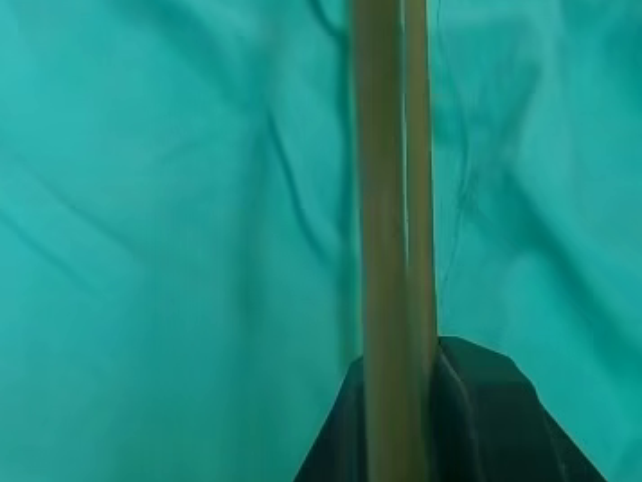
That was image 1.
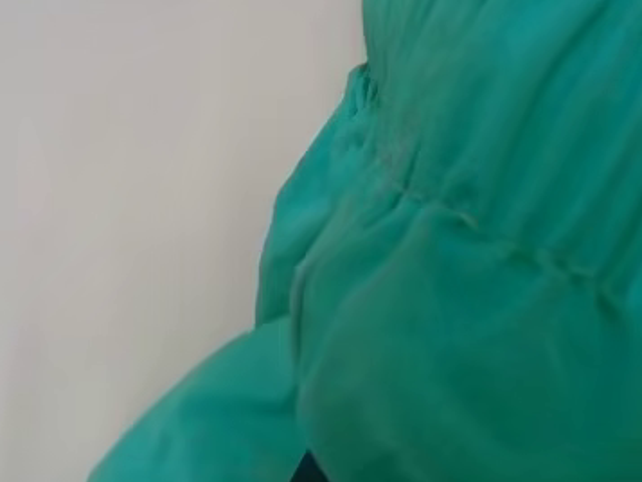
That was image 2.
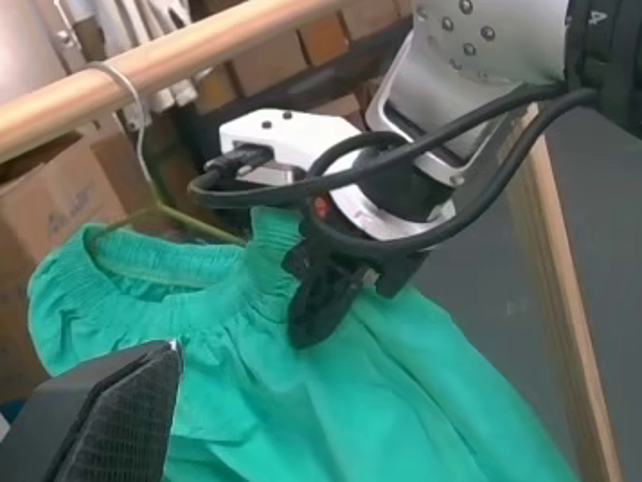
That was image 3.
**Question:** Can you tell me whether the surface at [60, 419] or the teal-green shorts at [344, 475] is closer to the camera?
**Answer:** The surface at [60, 419]

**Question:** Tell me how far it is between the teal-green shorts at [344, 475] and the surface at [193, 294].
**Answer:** About 12.8 centimetres

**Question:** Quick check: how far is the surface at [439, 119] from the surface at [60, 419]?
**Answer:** About 25.2 centimetres

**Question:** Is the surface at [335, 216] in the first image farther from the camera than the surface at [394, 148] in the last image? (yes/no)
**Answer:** No

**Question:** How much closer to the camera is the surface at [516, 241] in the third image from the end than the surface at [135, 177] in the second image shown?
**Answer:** 6.7 centimetres

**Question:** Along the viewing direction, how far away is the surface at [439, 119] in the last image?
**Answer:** About 30.3 centimetres

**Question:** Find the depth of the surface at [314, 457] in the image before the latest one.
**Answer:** About 7.2 centimetres

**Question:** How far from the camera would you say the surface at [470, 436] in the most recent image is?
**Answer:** About 37.4 centimetres

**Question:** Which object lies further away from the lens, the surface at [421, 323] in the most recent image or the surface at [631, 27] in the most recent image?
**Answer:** The surface at [421, 323] in the most recent image

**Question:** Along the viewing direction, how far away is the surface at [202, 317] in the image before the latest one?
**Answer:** About 19.3 centimetres

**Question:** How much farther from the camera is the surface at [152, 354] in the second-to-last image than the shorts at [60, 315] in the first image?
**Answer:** 3.0 centimetres

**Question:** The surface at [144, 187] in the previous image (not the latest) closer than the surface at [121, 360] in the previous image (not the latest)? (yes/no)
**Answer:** No

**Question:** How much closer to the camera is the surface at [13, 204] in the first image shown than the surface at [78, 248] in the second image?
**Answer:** 4.1 centimetres

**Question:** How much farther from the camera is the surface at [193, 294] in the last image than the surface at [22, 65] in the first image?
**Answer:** 19.0 centimetres

